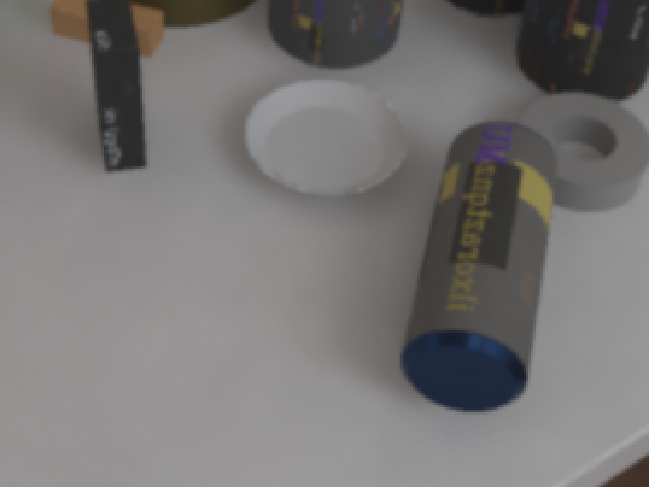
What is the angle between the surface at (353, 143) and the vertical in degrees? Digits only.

90

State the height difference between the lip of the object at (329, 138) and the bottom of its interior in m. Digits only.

0.01

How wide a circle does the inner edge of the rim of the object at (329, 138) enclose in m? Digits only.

0.08

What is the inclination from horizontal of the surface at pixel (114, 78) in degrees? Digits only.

90

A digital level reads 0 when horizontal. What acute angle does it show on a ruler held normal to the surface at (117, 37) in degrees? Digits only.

88

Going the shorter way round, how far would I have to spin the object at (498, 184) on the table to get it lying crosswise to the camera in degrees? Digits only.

77

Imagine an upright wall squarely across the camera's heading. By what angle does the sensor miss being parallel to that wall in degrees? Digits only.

49

